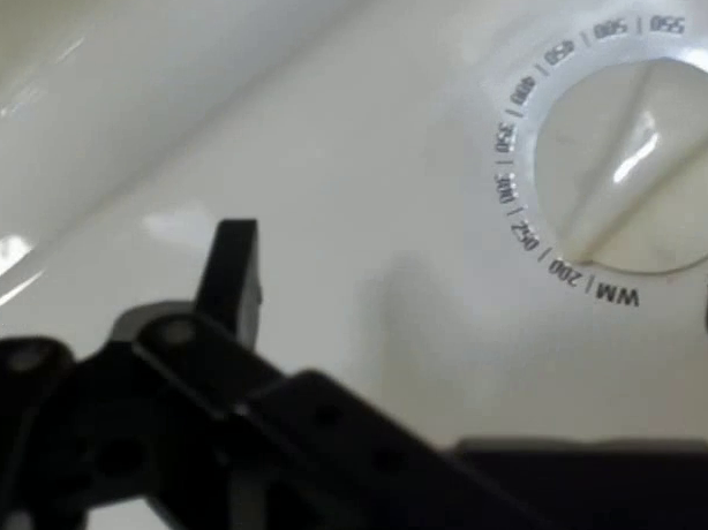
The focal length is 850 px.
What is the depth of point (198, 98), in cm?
35.1
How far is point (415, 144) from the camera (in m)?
0.227
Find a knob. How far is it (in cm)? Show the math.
Pixel: (646, 139)
Endpoints: (646, 61), (646, 272)
Span in pixels = 272 - 61 = 211 px
Real span ~ 5.1 cm
Distance from the camera = focal length * real span / span in pixels = 850 * 5.1 / 211 = 20.5 cm
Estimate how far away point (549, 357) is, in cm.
21.2
